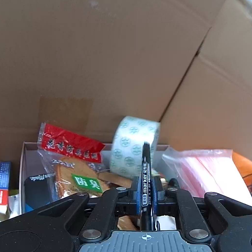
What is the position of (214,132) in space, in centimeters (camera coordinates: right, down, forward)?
(20.4, 1.3, 38.5)

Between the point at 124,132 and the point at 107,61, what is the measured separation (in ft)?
0.29

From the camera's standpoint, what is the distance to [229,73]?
295mm

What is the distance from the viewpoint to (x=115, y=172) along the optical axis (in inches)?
8.98

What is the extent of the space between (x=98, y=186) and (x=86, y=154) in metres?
0.07

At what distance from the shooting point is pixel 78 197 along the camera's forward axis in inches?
3.57

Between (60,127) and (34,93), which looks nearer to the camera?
(34,93)

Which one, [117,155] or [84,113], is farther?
[84,113]

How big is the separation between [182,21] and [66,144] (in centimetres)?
23.0

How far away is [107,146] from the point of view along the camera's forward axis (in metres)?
0.29

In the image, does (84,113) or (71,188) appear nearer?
(71,188)

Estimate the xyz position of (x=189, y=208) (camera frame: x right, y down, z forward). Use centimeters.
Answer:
(2.9, 3.8, 7.4)

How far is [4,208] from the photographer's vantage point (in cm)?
15.7

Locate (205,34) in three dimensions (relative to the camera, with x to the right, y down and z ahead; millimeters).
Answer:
(116, -142, 231)

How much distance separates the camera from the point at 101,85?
228 mm

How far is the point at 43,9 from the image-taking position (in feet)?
0.47

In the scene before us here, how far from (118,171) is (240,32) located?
31.2cm

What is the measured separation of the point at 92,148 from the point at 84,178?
0.07m

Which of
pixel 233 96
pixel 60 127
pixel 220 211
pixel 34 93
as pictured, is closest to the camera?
pixel 220 211

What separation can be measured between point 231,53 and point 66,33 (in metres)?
0.27

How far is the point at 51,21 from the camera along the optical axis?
0.510 feet

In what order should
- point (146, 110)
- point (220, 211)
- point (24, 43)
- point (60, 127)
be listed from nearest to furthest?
point (220, 211)
point (24, 43)
point (60, 127)
point (146, 110)

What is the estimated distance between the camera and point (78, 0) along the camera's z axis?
0.15 m
